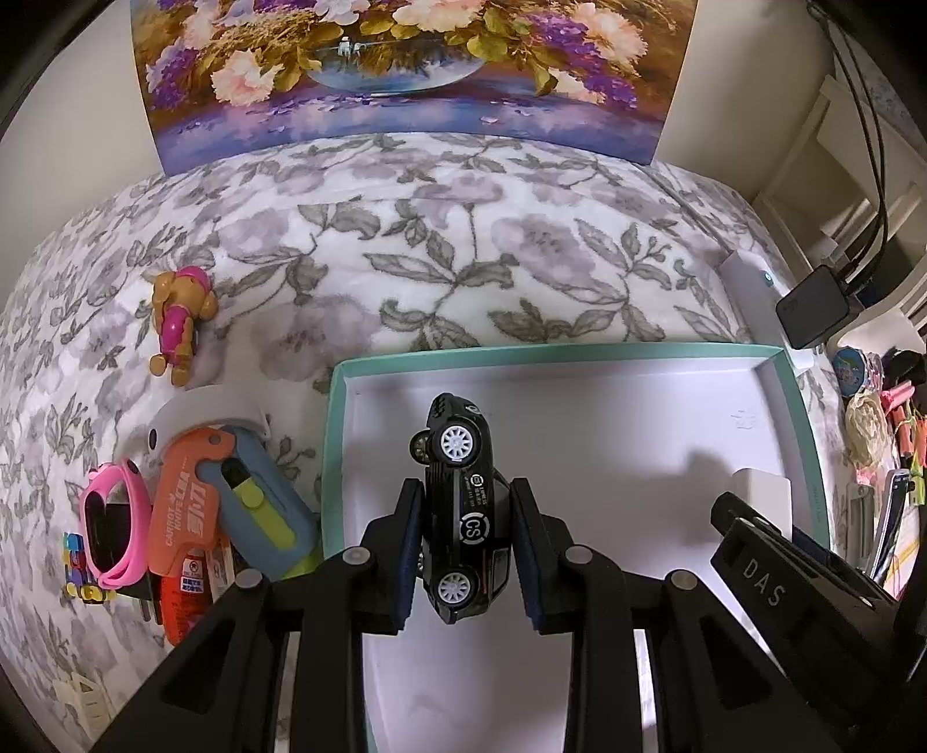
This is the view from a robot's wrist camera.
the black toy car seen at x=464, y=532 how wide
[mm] about 25 mm
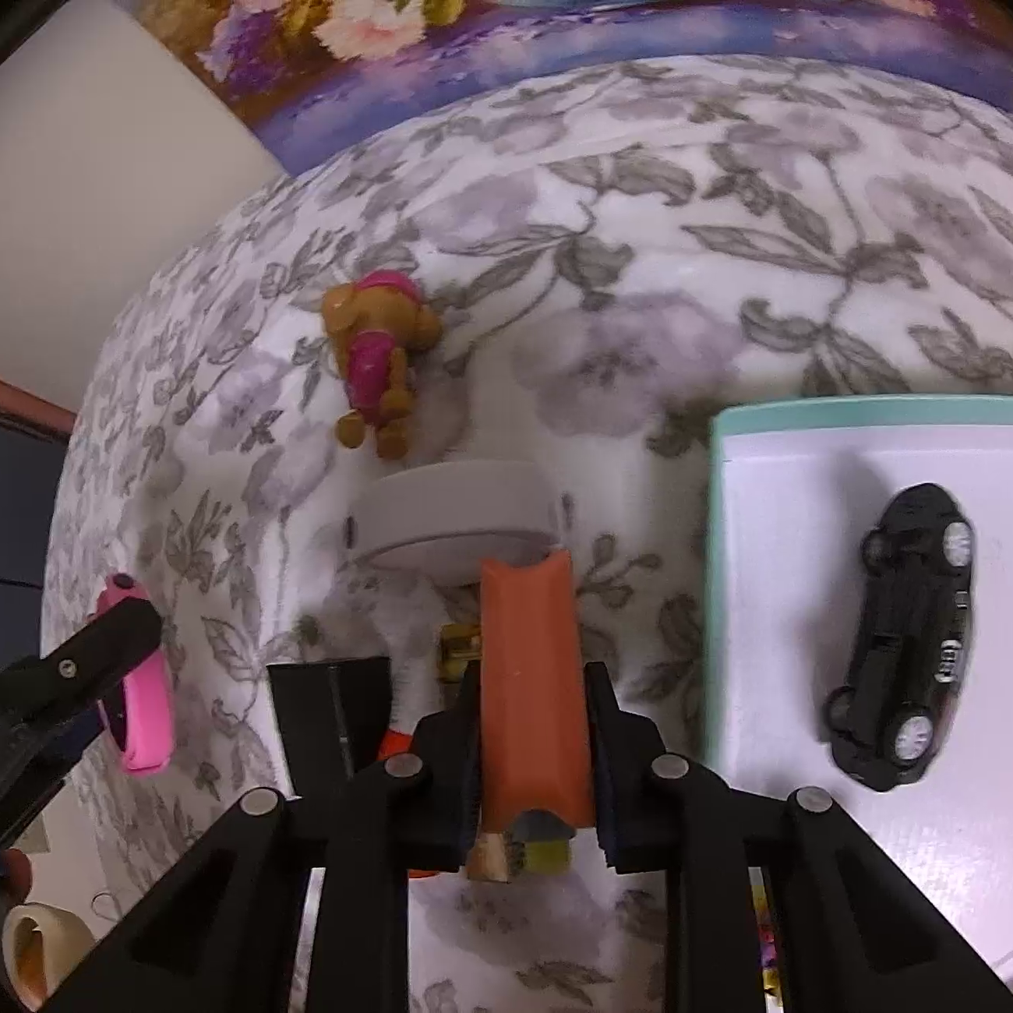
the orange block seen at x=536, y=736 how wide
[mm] about 20 mm
